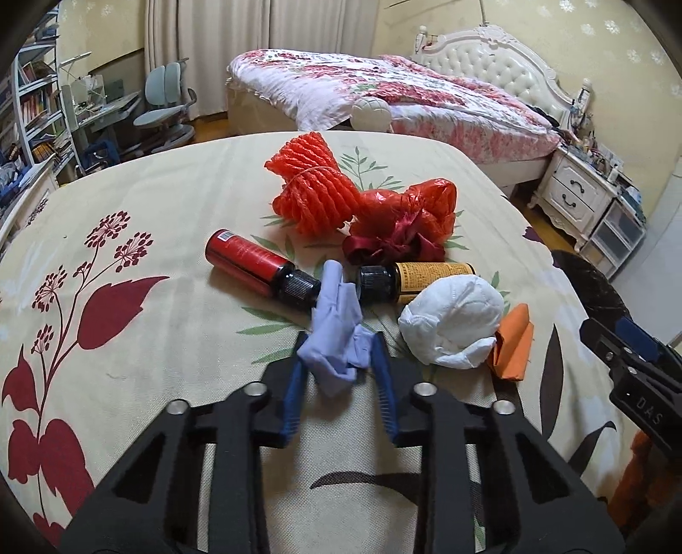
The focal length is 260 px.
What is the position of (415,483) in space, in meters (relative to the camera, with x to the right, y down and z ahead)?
(0.033, 0.094, 0.088)

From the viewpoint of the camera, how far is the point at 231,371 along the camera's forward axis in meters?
0.115

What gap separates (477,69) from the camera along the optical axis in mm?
1592

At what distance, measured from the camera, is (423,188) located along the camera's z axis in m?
0.168

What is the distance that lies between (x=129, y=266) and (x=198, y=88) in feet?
9.101

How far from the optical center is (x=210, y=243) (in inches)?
5.57

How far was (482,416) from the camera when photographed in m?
0.066

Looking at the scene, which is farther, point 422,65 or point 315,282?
point 422,65

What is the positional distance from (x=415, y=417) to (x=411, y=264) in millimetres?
89

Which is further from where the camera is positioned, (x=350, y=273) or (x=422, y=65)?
(x=422, y=65)

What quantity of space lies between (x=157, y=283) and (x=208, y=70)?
2791mm

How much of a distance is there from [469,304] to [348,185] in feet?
0.325

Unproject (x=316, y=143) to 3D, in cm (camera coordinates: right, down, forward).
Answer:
(-1.7, -8.8, 16.0)

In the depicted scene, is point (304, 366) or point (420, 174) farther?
point (420, 174)

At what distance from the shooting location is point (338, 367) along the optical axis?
0.100 metres

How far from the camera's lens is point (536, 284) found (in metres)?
0.178

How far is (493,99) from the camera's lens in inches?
49.94
